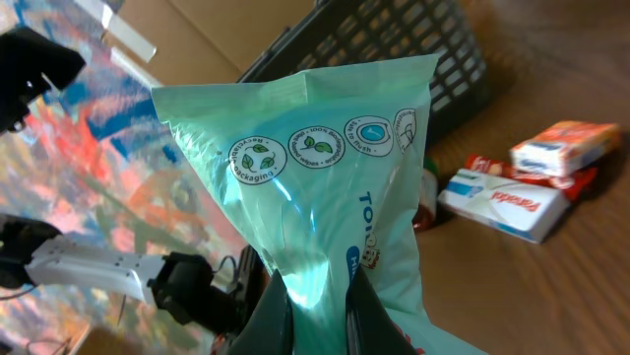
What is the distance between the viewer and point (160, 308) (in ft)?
1.550

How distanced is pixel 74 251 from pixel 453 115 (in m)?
0.630

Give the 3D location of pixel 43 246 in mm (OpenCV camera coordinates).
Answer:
(-421, 110, 496)

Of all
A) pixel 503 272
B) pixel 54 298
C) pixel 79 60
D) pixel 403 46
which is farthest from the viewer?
pixel 54 298

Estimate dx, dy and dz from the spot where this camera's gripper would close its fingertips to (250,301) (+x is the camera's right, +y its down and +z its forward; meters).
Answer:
(-0.113, 0.196, 0.494)

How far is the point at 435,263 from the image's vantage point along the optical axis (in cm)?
36.4

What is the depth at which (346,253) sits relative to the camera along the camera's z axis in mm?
73

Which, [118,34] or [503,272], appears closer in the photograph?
[503,272]

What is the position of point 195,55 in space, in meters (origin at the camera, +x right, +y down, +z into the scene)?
(-0.324, -0.334, 0.884)

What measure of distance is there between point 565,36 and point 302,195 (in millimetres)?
585

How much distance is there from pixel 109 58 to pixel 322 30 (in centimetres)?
76.7

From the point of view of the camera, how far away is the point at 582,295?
0.810 ft

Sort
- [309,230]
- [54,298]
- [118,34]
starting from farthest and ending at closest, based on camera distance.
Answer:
[54,298], [118,34], [309,230]

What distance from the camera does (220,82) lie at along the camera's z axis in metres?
0.919

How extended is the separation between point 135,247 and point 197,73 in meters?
0.743

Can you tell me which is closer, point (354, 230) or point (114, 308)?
point (354, 230)

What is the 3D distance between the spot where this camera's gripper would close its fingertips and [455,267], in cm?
29.9

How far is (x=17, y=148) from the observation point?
102.5 cm

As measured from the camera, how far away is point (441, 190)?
1.436ft

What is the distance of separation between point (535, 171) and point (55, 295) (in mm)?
1778

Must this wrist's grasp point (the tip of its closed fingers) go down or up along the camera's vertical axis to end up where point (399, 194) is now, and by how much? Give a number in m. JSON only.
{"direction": "up", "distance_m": 0.030}

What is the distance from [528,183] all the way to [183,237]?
1.153 metres

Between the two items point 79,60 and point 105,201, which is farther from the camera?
point 105,201

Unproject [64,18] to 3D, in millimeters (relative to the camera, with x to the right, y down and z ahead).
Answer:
(-657, -418, 839)

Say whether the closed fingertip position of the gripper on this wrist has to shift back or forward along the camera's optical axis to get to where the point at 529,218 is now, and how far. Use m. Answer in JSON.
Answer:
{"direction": "forward", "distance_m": 0.200}

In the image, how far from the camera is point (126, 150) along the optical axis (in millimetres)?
1029

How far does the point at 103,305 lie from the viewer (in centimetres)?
140.3
